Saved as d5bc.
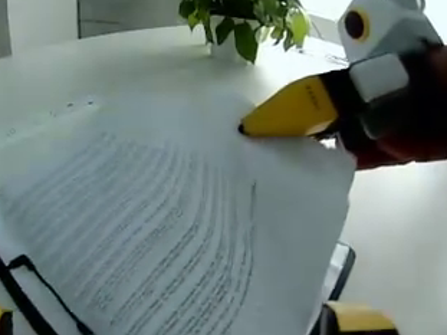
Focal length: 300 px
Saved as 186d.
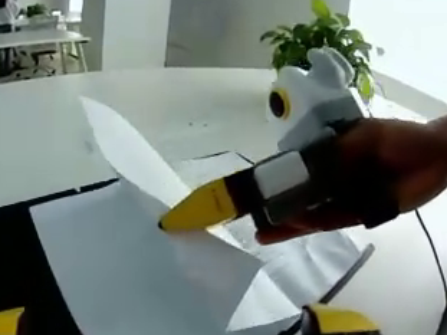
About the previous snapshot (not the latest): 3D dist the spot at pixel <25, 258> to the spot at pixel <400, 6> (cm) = 33.1
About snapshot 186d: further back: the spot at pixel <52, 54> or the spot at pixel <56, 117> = spot at pixel <52, 54>
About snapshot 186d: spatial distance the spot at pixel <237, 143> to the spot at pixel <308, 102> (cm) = 41.1
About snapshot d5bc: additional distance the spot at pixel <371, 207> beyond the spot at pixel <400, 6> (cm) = 17.1
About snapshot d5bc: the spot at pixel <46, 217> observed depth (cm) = 22.8
